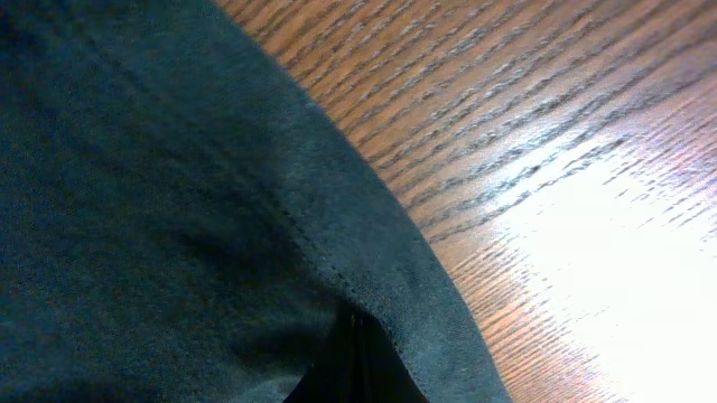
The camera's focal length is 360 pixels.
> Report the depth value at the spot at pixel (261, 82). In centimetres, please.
Estimated at 7.6 centimetres.
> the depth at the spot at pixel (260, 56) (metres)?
I'd estimate 0.074 metres.
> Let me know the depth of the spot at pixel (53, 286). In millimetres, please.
The camera is 89 millimetres from the spot at pixel (53, 286).
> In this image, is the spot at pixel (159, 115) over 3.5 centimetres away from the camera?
yes
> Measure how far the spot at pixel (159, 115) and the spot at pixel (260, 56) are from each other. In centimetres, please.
Close to 2.5 centimetres.
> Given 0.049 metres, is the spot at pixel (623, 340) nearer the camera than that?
no
